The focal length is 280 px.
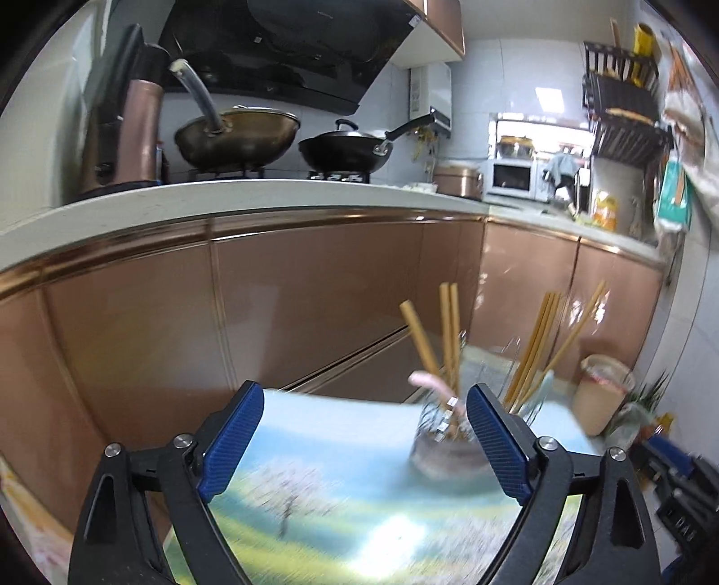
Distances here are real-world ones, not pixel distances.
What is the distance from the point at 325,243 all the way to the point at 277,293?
0.124 m

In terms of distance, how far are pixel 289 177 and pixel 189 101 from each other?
49.8cm

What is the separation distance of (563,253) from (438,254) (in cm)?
60.7

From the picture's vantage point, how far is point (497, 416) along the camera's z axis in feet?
0.283

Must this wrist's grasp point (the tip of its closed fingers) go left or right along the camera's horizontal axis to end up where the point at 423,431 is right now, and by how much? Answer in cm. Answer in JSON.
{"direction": "right", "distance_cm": 7.0}

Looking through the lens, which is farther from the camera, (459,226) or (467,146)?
(467,146)

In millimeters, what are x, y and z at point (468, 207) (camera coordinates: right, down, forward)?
(370, -353, 897)

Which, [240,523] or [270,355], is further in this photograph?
[270,355]

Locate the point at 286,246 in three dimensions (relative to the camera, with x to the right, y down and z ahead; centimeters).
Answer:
(-12.4, -9.5, 42.1)

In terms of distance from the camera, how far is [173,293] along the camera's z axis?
0.987ft

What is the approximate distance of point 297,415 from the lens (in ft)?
1.315

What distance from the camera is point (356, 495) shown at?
27.7 cm

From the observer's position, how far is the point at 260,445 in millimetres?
335

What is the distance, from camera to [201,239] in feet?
1.022

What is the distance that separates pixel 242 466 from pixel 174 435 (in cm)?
15.1

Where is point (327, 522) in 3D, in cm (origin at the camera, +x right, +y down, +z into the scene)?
(-4.1, 24.1, 23.8)

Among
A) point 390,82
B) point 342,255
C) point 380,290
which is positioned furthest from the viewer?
point 390,82

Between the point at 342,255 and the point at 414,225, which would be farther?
the point at 414,225

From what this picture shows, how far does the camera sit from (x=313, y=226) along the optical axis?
45.0 cm

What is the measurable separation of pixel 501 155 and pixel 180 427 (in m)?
1.950

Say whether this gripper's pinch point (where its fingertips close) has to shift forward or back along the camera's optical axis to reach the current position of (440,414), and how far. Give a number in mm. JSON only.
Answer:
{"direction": "forward", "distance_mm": 161}

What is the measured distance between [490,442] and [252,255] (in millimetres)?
383

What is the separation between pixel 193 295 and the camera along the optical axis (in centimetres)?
32.5

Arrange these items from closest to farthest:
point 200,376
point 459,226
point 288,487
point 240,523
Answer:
point 240,523
point 288,487
point 200,376
point 459,226

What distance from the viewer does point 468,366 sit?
51.84 inches

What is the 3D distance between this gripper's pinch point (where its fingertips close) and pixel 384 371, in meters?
0.654

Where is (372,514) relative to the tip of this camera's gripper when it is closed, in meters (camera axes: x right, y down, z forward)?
(0.009, 0.203, 0.122)
